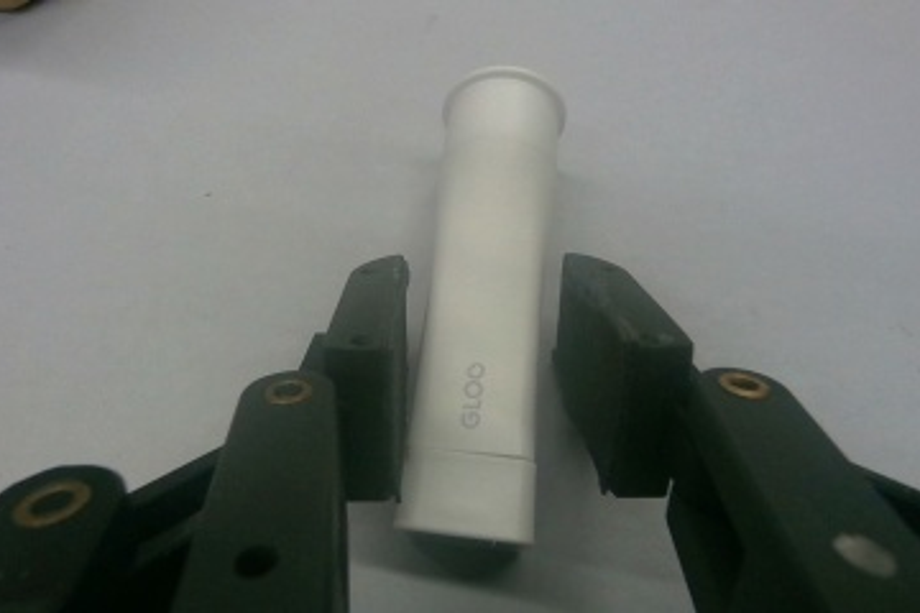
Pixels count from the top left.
### What does the white tube located at (468, 471) measure across? Reply in plain English.
Something like 1.7 cm.

### Where along the depth axis is the white tube located at (468, 471), counting from the camera? Reply in plain English.
I'd estimate 8.1 cm.

